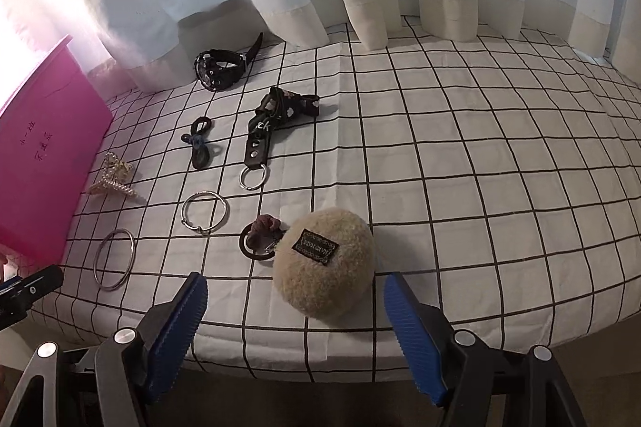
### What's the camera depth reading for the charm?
approximately 23.0 centimetres

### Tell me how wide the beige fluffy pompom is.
approximately 6.5 centimetres

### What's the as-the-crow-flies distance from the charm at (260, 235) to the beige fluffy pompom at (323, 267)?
approximately 7.5 centimetres

